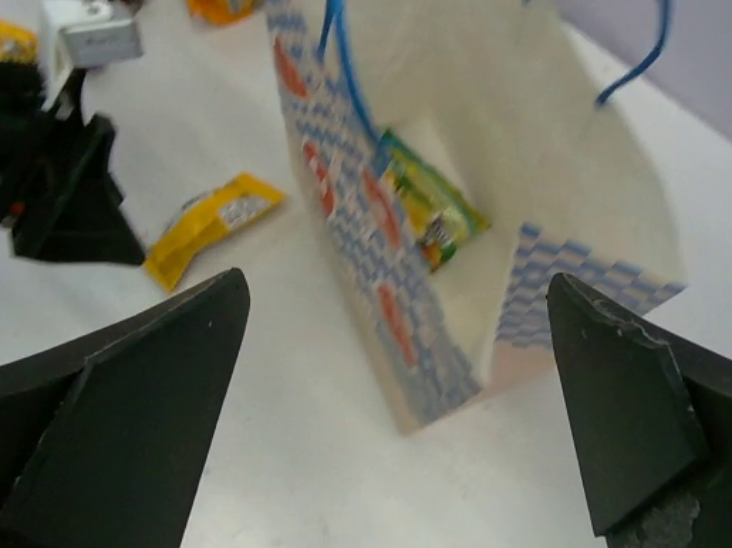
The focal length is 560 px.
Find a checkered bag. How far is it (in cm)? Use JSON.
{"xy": [466, 67], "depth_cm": 42.7}
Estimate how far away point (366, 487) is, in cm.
44.8
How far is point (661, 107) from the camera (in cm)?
62.5
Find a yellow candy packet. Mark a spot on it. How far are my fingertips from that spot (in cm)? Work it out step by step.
Where the fingertips would meet: at (397, 286), depth ≈ 14.9 cm
Yellow candy packet: at (216, 215), depth ≈ 49.3 cm
Ahead = object depth - fingertip depth = 49.3 - 14.9 = 34.4 cm
Right of the fingertips ≈ -17.5 cm
Down from the fingertips ≈ -2.4 cm
Straight-line distance = √(ahead² + right² + down²) = √(34.4² + (-17.5)² + (-2.4)²) = 38.7 cm
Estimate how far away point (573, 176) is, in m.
0.348
